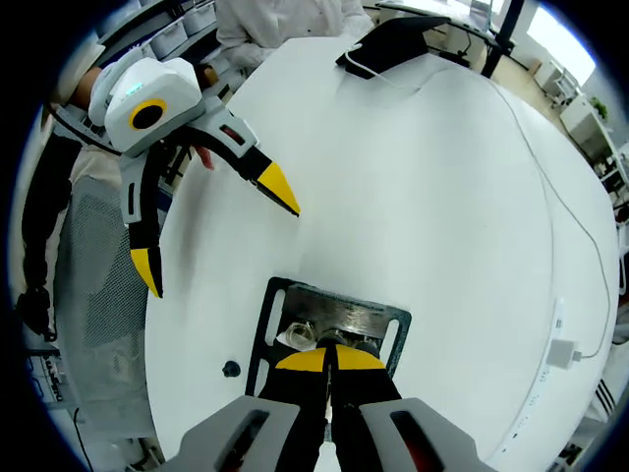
Q1. Please report the distance between the lens and the small dark rubber stopper located at <232, 369>. Use mm. Roughly is fine.
A1. About 172 mm.

Q2. Please report the distance between the lens and the surface at <239, 228>. Use mm. Roughly is fine.
A2. About 207 mm.

Q3. Please report the distance between the lens and the surface at <443, 129>. Use mm. Roughly is fine.
A3. About 211 mm.

Q4. Please report the distance between the lens and the surface at <215, 252>. Use mm. Roughly is fine.
A4. About 205 mm.

Q5. Please report the distance between the lens and the surface at <359, 340>. Use mm. Roughly is fine.
A5. About 135 mm.

Q6. Please report the distance between the lens and the surface at <285, 122>. Use mm. Roughly is fine.
A6. About 231 mm.

Q7. Checking: how far is the surface at <319, 158> from my camera right now, in mm? Roughly is fine.
A7. About 214 mm.

